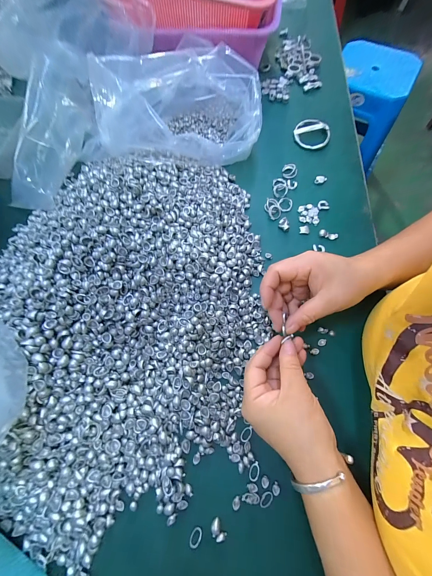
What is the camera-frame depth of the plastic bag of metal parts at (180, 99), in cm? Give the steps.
Opposite edges: (93, 105), (261, 105)
Actual size across the line of sight ≈ 25.6 cm
Size in the image = 261 - 93 = 168 px
Focal length ≈ 240 px
Depth = focal length × actual size / size in the image = 240 × 25.6 / 168 = 36.6 cm
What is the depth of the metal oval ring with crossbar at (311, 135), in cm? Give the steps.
Opposite edges: (293, 135), (330, 135)
Actual size across the line of sight ≈ 6.5 cm
Size in the image = 330 - 293 = 37 px
Depth = focal length × actual size / size in the image = 240 × 6.5 / 37 = 42.2 cm
